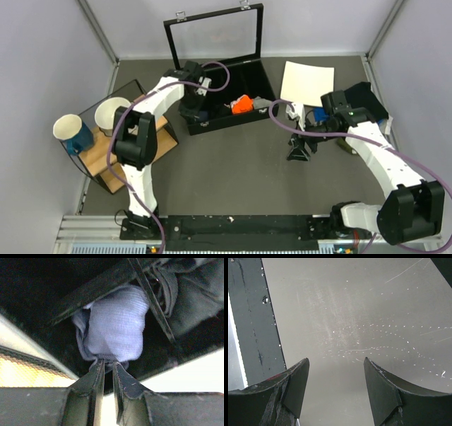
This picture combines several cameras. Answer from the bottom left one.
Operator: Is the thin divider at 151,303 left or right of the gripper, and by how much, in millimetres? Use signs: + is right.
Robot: 33
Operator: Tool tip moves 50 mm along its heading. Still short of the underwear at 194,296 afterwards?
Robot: no
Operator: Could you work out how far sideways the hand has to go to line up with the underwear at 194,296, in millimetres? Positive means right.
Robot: 67
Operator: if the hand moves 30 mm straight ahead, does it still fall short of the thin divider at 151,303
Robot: no
